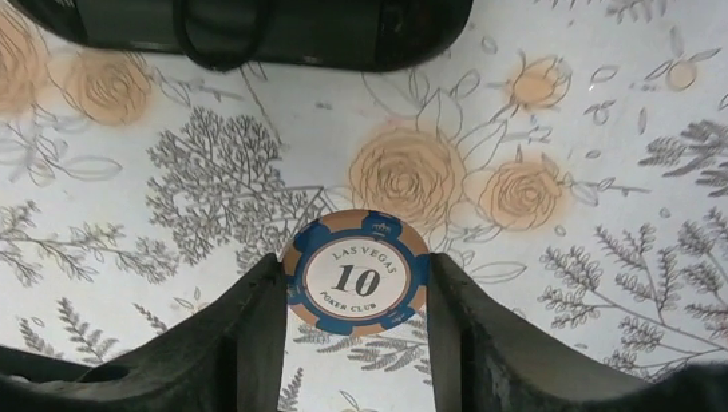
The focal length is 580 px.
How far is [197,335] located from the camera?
9.2cm

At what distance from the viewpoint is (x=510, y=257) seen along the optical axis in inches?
8.41

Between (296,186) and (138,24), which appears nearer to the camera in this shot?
(138,24)

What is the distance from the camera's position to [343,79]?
0.627ft

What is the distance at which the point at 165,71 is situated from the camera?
0.625 ft

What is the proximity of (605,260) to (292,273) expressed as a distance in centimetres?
12.5

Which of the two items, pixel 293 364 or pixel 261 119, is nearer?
pixel 261 119

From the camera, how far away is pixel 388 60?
17.2cm

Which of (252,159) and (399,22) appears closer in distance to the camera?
(399,22)

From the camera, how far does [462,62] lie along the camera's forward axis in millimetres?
189

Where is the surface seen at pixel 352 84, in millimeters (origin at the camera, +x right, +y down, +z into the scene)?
(-4, -40, 192)

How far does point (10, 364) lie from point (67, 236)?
2.62 inches

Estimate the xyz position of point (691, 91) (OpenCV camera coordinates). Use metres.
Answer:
(0.109, -0.038, 0.192)

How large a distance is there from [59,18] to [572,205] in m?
0.176

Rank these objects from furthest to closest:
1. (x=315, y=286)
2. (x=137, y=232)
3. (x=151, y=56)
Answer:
(x=137, y=232) → (x=151, y=56) → (x=315, y=286)

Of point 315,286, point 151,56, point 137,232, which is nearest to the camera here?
point 315,286

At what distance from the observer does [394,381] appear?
0.233 meters

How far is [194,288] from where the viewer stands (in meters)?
0.219

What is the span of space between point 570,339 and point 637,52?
0.109 metres

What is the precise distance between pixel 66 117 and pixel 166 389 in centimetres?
16.4

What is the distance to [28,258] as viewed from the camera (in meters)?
0.215

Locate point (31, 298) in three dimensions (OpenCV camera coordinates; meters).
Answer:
(-0.128, 0.036, 0.221)

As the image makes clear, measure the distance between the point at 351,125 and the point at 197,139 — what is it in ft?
0.175
